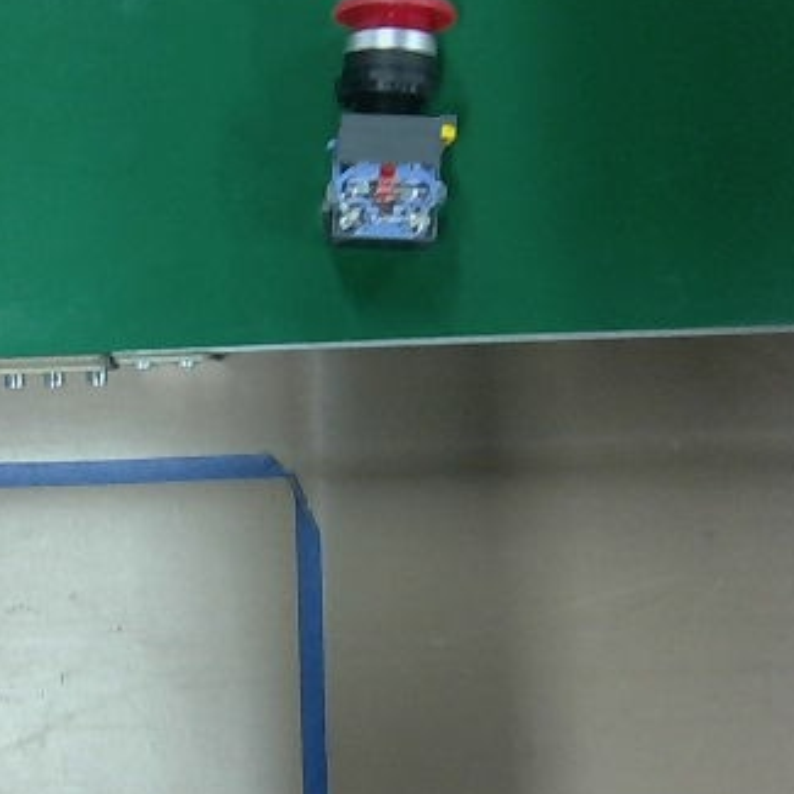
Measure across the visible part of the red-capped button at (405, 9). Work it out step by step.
Actual span ≈ 4.0 cm
Edge pixels: (336, 8), (455, 11)
Span in the image = √((455 - 336)² + (11 - 8)²) = 119 px
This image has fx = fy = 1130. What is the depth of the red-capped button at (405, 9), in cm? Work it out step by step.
Distance = focal length × actual span / span in the image = 1130 × 4.0 / 119 = 38.0 cm
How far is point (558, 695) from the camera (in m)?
0.46
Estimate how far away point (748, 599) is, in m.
0.46
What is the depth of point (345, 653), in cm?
45.9
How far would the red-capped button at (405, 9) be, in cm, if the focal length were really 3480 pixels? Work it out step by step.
Distance = focal length × actual span / span in the image = 3480 × 4.0 / 119 = 117.0 cm
